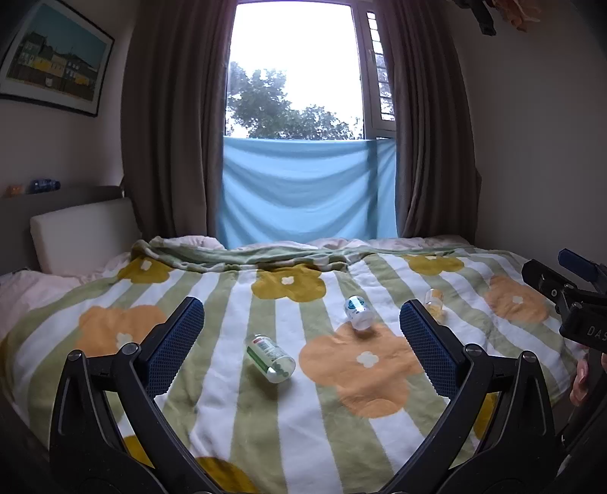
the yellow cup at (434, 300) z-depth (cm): 53.4
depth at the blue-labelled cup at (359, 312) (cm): 52.2
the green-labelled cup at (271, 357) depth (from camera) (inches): 14.5
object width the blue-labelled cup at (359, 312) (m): 0.057
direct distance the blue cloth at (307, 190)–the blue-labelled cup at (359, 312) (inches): 36.5
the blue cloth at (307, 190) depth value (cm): 133.6
